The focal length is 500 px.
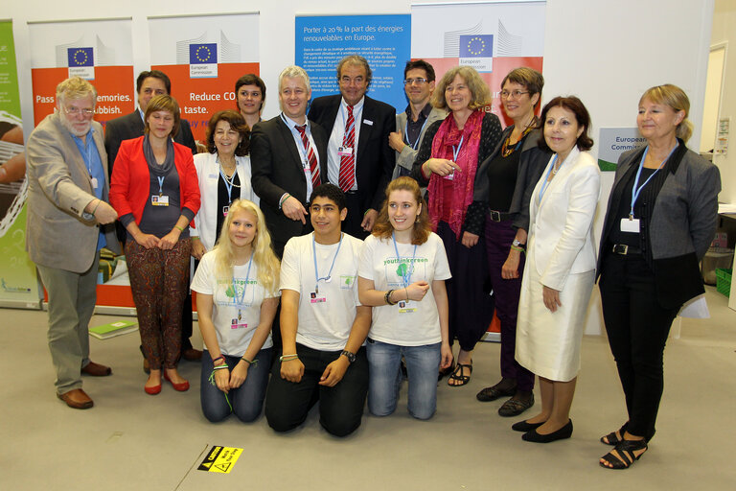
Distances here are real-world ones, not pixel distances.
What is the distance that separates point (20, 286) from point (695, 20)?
6349mm

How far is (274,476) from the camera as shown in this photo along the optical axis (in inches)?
89.7

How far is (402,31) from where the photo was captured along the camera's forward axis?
4121 mm

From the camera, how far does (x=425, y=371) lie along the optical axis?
2.84 metres

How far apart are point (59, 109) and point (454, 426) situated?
2.84m

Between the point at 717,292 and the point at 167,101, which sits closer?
the point at 167,101

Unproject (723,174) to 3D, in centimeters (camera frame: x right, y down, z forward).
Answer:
(444, -89, 627)

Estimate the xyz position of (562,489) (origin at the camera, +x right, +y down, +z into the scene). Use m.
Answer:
(0.86, 1.08, 2.22)

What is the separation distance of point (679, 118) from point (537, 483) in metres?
1.72

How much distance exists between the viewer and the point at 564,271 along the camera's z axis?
2.32 meters

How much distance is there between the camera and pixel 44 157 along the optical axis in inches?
108

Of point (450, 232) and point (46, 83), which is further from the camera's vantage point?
point (46, 83)

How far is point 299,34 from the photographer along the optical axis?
14.0 ft

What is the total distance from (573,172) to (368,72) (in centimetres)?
161

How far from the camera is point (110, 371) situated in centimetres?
343

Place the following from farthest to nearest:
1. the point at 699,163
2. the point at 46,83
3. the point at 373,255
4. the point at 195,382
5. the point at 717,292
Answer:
the point at 717,292, the point at 46,83, the point at 195,382, the point at 373,255, the point at 699,163

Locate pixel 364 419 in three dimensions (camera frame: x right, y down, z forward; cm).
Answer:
(-2, 98, 284)

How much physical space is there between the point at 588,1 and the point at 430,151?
79.7 inches

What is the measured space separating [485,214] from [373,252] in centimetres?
74

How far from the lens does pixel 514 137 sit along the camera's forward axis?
281cm

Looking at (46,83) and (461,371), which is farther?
(46,83)

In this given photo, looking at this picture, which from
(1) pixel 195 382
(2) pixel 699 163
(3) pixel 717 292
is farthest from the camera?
(3) pixel 717 292

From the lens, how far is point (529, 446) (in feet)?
8.43
